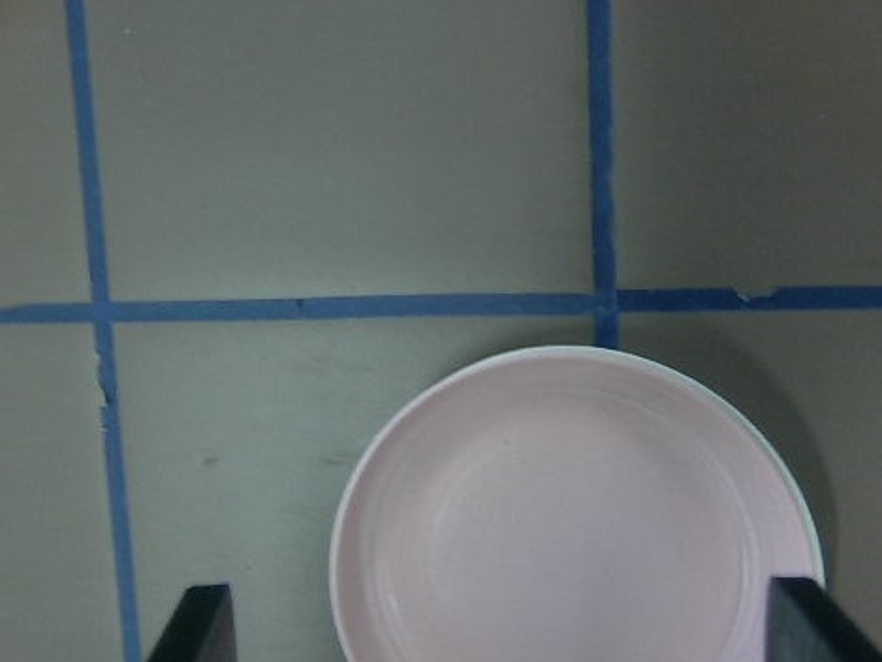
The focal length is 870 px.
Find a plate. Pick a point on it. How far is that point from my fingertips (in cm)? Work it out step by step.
Where the fingertips would meet: pixel (493, 600), depth ≈ 16.0 cm
Plate: pixel (565, 529), depth ≈ 39.6 cm
Ahead = object depth - fingertip depth = 39.6 - 16.0 = 23.6 cm
Right of the fingertips ≈ 5.1 cm
Down from the fingertips ≈ 5.2 cm
Distance = √(ahead² + right² + down²) = √(23.6² + 5.1² + 5.2²) = 24.7 cm
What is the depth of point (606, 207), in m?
0.382
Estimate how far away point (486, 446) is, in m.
0.395
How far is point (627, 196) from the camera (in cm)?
38.0
